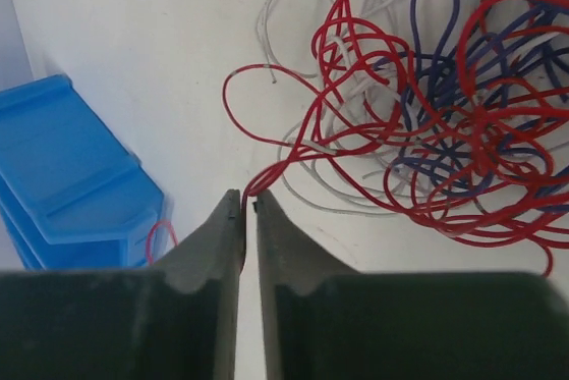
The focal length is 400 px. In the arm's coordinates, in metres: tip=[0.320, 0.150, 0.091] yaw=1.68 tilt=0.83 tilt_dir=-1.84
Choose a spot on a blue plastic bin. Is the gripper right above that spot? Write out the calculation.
Blue plastic bin: at (80, 205)
Spot straight below the gripper: (357, 124)
Offset right in the picture ~ -0.223 m
Offset up in the picture ~ -0.151 m
Picture right, in the arm's axes = (cos(yaw), sin(yaw)) = (cos(1.68), sin(1.68)) = (-0.109, 0.994)
Picture up, in the arm's axes = (-sin(yaw), cos(yaw)) = (-0.994, -0.109)
Move = offset right * picture right + offset up * picture up = -0.223 * (-0.109, 0.994) + (-0.151) * (-0.994, -0.109) = (0.174, -0.205) m
New position = tip + move = (0.320, 0.150) + (0.174, -0.205) = (0.494, -0.055) m
Distance to move = sqrt(0.174**2 + (-0.205)**2) = 0.269 m
Lined up (within 0.02 m)? 0.269 >= 0.02, so no
